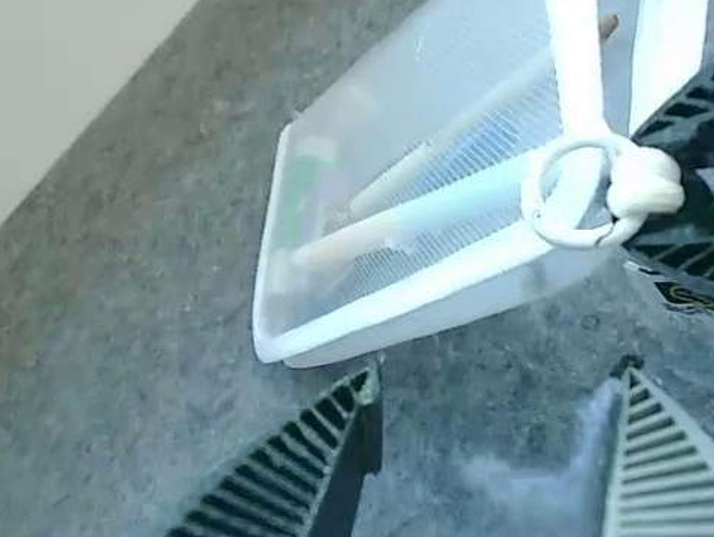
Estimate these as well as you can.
How far apart are the surface at (33, 291) and the surface at (525, 430) in real space, point to point? (in millimeters) Answer in a sentence.
Answer: The estimated distance from the surface at (525, 430) to the surface at (33, 291) is 319 millimetres.
What's the range from the camera to the surface at (33, 291)? (in millimeters) Answer in a sentence.
Answer: The distance between the lens and the surface at (33, 291) is 428 millimetres.
Find the depth of the surface at (556, 455). (in millimeters) Answer in a sentence.
Answer: The surface at (556, 455) sits 241 millimetres from the camera.
Compute the depth of the surface at (9, 506) in camera coordinates. (in millimeters) Answer in a sentence.
Answer: The surface at (9, 506) is at a depth of 362 millimetres.
what is distance of the surface at (14, 327) to the camera
(in millimeters) Answer in a sentence.
Answer: In camera coordinates, the surface at (14, 327) has a depth of 422 millimetres.
How far off is the surface at (85, 136) from whoever took this picture? (in millimeters) Answer in a sentence.
Answer: The z-distance from the camera to the surface at (85, 136) is 470 millimetres.
